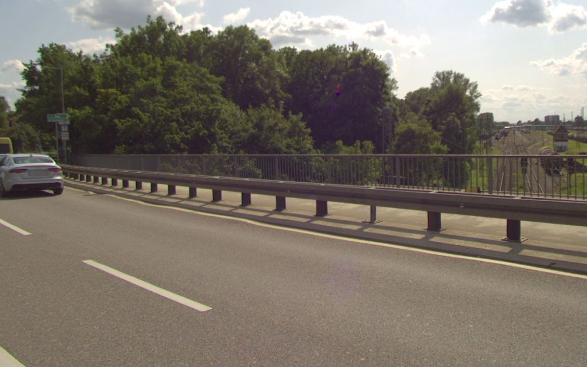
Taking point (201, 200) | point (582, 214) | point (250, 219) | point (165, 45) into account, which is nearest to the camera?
point (582, 214)

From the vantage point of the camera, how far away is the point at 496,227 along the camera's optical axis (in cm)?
767

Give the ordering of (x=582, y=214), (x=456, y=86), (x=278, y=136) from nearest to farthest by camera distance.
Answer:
(x=582, y=214)
(x=278, y=136)
(x=456, y=86)

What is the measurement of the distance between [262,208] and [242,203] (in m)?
0.64

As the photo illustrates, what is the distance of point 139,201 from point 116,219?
12.2 feet

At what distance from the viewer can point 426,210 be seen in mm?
7701

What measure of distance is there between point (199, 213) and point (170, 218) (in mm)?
690

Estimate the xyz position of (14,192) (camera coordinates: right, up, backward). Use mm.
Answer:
(-8885, -261, -16092)

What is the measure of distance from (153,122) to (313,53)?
144 ft

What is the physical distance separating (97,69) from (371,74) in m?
35.3

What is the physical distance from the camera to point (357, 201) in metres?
8.79

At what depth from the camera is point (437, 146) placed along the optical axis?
161ft

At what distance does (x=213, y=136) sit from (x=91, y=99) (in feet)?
41.2

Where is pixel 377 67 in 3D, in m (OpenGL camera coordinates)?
(12.19, 16.42, -69.04)

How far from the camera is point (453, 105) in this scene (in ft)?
252

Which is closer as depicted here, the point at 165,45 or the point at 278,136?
the point at 278,136

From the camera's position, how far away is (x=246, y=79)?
2601 inches

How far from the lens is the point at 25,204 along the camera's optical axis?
50.6ft

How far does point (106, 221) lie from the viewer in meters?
11.0

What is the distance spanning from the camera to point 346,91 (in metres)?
65.3

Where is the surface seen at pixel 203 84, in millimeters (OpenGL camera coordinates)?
(-8735, 9350, -47218)

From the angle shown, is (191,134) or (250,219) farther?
(191,134)

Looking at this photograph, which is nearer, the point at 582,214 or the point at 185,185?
the point at 582,214
